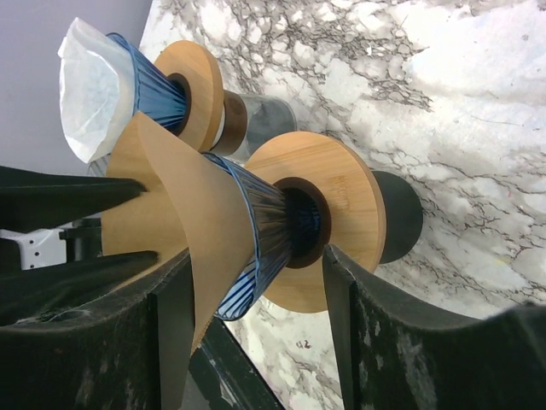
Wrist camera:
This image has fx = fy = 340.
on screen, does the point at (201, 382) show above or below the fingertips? In the image, the point at (201, 382) is below the fingertips.
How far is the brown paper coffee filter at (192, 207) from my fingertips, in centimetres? approx 3.6 centimetres
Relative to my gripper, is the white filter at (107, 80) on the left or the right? Left, judging by the image.
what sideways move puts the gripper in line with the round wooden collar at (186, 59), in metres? Just about 0.073 metres left.
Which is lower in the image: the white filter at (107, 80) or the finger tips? The finger tips are lower in the image.
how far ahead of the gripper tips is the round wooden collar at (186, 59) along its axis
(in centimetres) Approximately 21.3 centimetres.
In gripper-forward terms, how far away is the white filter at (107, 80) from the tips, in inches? 5.6 inches.
